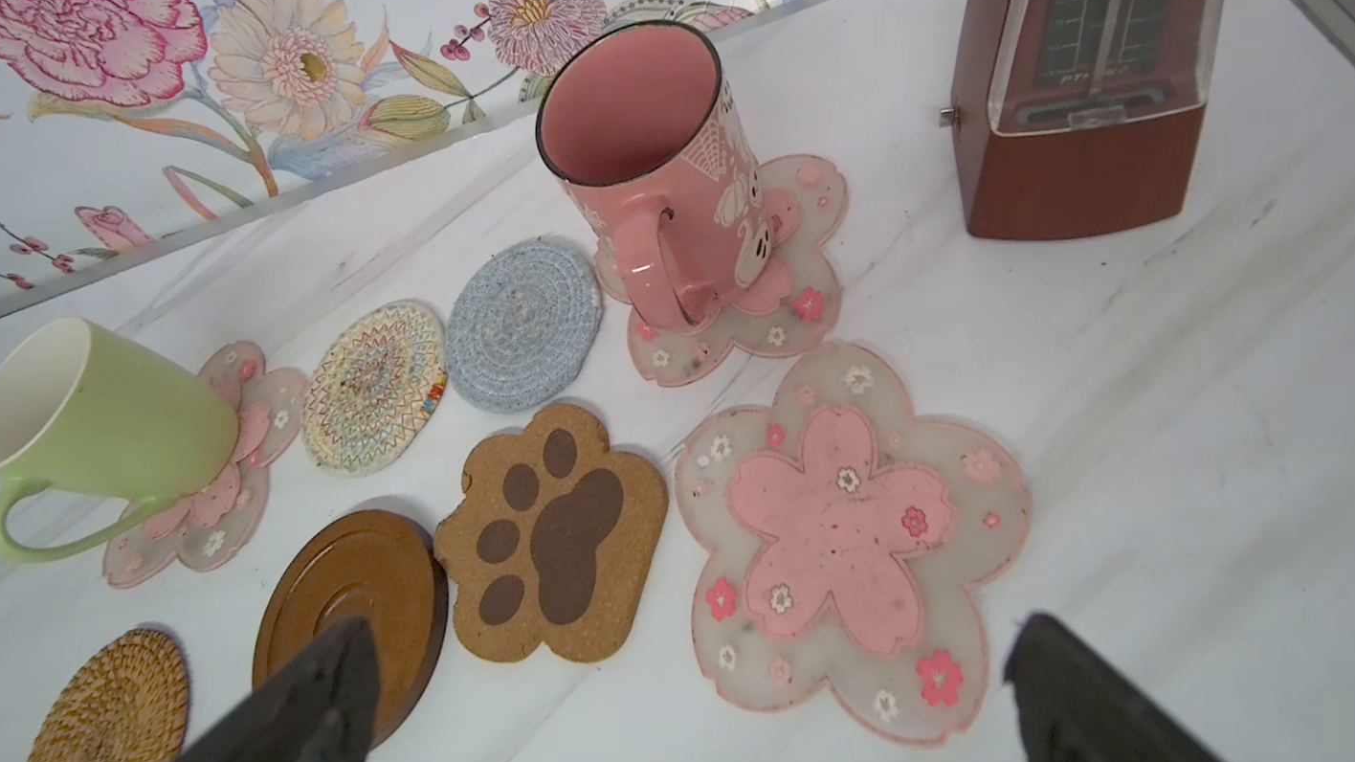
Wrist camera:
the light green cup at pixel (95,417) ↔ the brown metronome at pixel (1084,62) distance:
50.0cm.
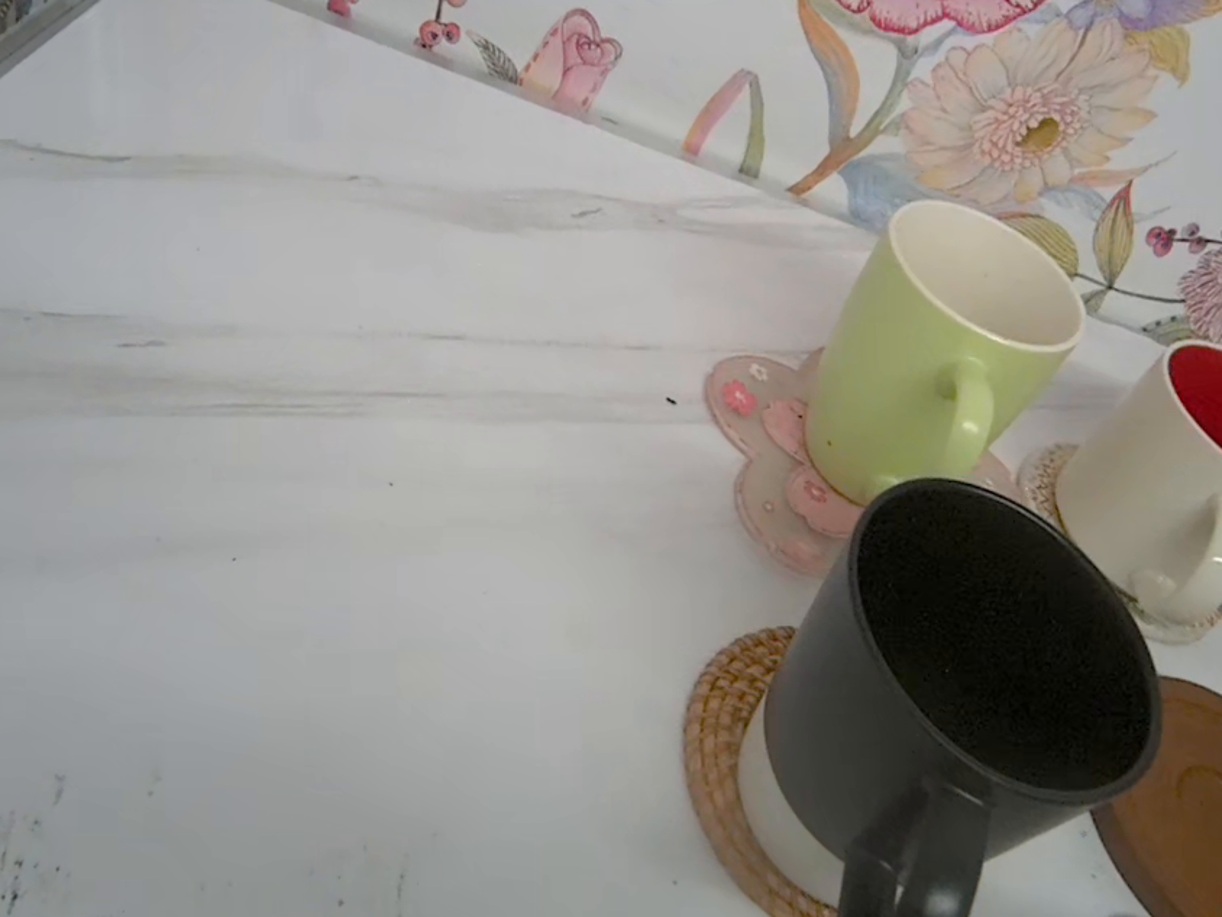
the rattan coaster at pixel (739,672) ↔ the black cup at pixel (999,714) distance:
8.9cm.
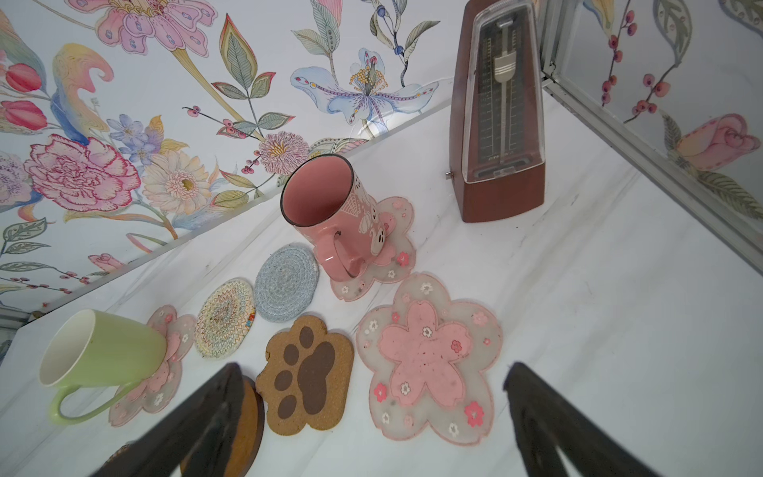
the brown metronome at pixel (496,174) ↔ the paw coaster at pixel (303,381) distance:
30.0cm.
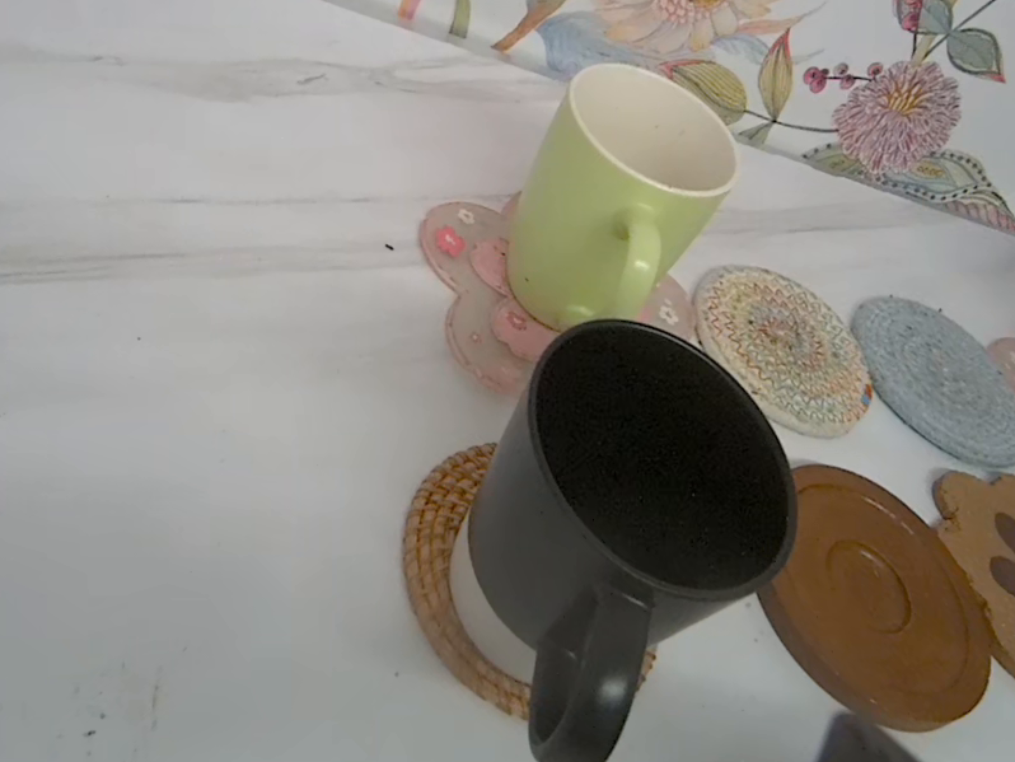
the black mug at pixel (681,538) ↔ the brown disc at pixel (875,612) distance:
14.3cm.
